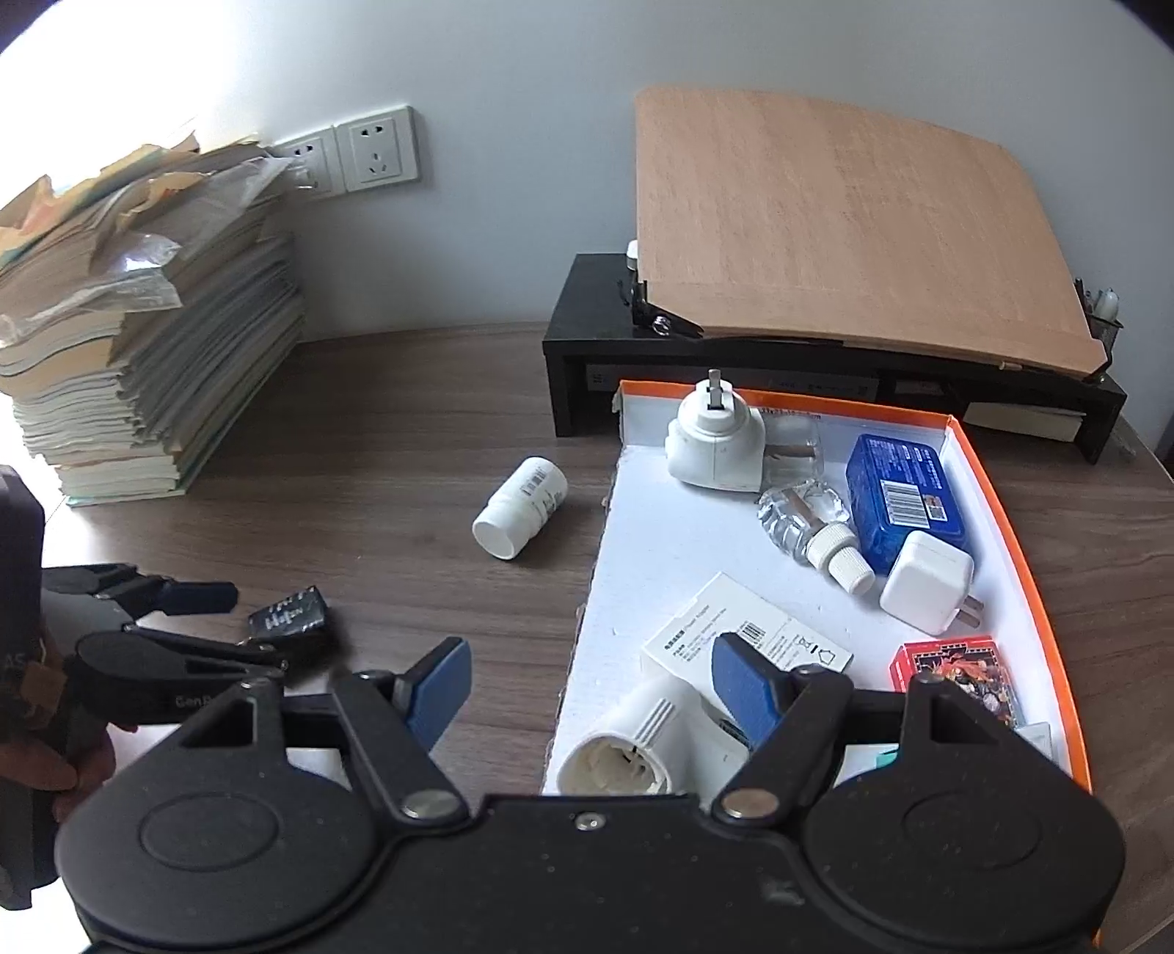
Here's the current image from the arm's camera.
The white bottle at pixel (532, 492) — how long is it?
63 mm or so.
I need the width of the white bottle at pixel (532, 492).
Around 31 mm across.
